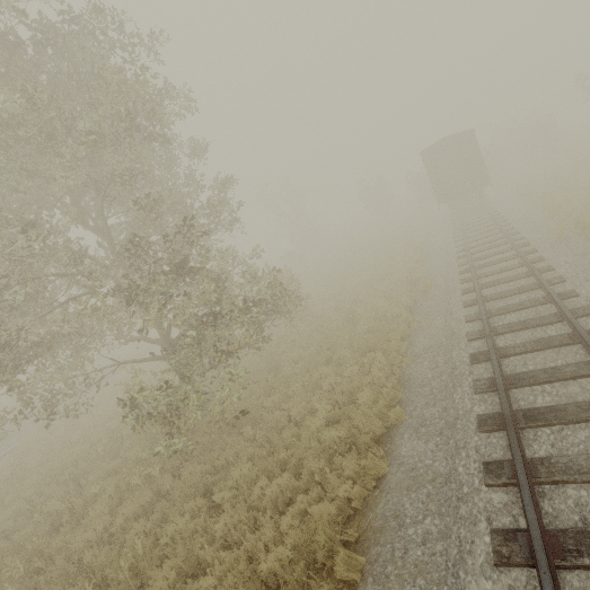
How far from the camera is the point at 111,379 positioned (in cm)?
2369

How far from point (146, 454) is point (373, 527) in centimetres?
767

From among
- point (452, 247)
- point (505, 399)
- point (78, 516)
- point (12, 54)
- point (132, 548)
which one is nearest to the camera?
point (505, 399)

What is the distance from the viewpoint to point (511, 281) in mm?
10444

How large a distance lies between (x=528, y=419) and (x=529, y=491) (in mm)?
1509

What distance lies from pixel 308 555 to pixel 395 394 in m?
3.56

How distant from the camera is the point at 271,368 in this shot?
13.4 meters

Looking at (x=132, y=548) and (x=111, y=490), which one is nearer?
(x=132, y=548)

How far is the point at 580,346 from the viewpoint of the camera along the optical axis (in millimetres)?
6546

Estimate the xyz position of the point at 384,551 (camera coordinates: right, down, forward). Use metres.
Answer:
(1.18, 3.37, 4.83)

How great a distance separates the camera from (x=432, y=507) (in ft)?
16.6

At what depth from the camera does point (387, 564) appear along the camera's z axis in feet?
15.2

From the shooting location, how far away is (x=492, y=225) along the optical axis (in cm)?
1742

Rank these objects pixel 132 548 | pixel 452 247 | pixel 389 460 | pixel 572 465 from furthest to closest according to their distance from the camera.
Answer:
pixel 452 247
pixel 132 548
pixel 389 460
pixel 572 465

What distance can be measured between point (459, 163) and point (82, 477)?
82.0 feet

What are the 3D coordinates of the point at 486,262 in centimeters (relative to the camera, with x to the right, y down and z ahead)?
(687, -118, 1273)

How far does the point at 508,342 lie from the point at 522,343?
1.22ft

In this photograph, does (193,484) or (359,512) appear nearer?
(359,512)

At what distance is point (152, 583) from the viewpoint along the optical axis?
5.84 metres

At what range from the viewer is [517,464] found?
4649mm

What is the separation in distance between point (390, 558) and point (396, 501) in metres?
0.86

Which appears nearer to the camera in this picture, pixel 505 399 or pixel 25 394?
pixel 505 399
